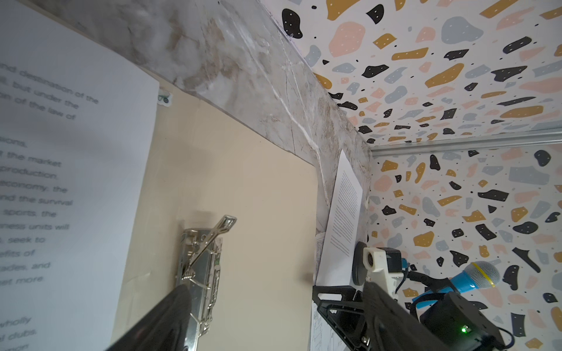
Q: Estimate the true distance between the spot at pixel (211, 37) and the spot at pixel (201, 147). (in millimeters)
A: 99 mm
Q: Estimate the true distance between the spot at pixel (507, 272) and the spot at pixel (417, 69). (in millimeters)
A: 567 mm
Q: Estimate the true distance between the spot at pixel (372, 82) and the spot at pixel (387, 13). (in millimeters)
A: 140 mm
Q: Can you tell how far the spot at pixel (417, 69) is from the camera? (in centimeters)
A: 34.6 cm
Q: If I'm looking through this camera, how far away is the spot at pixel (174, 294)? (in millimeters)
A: 85 mm
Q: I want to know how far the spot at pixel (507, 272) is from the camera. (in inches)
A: 20.3 in
